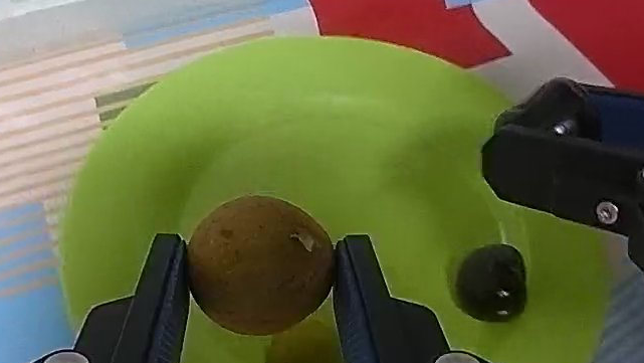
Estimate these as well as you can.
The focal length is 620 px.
Tell me the distance from the viewpoint to the round tan-brown fruit at 258,258.
A: 0.387 m
B: 0.108 m
C: 0.204 m
D: 0.057 m

B

For my lab report, what is the width of the round tan-brown fruit at 258,258?
A: 0.015 m
B: 0.027 m

B

